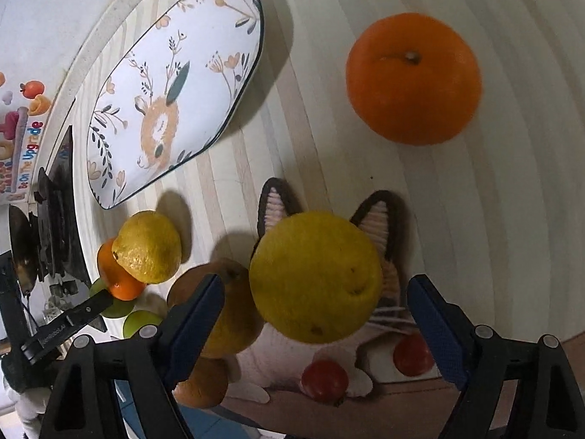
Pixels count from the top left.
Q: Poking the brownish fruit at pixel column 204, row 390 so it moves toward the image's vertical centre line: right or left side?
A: left
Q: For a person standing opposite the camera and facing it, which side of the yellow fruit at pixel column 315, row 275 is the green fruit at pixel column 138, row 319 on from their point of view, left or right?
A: right
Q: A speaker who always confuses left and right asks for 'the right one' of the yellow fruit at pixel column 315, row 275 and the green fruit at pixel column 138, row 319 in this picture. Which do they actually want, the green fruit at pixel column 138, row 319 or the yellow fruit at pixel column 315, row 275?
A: the green fruit
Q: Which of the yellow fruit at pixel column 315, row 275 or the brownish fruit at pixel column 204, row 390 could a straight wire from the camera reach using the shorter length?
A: the yellow fruit
